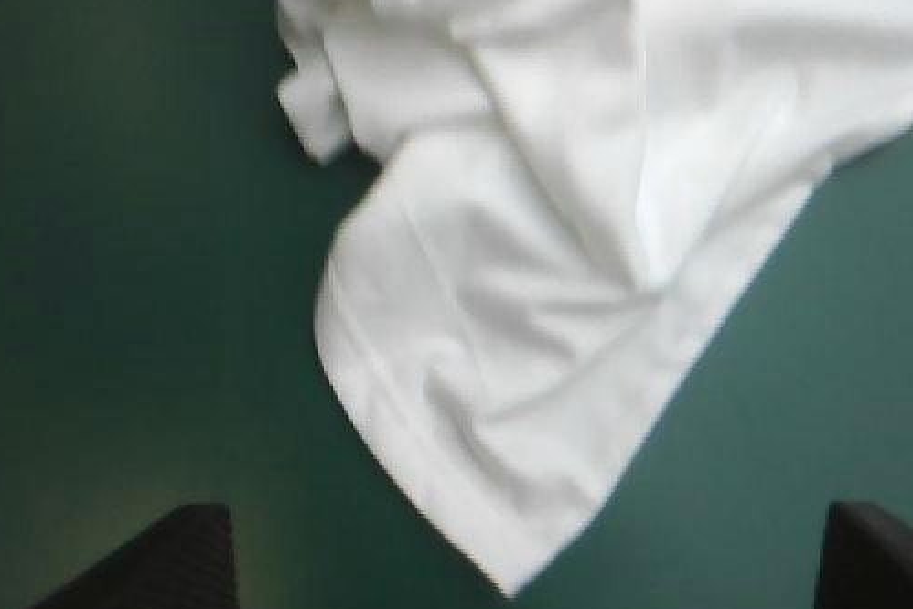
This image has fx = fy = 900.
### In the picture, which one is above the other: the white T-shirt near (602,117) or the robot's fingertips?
In the picture, the white T-shirt near (602,117) is above the robot's fingertips.

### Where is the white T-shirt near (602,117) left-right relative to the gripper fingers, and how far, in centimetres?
Just about 3.2 cm right.

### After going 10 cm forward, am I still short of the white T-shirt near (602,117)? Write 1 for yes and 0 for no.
1

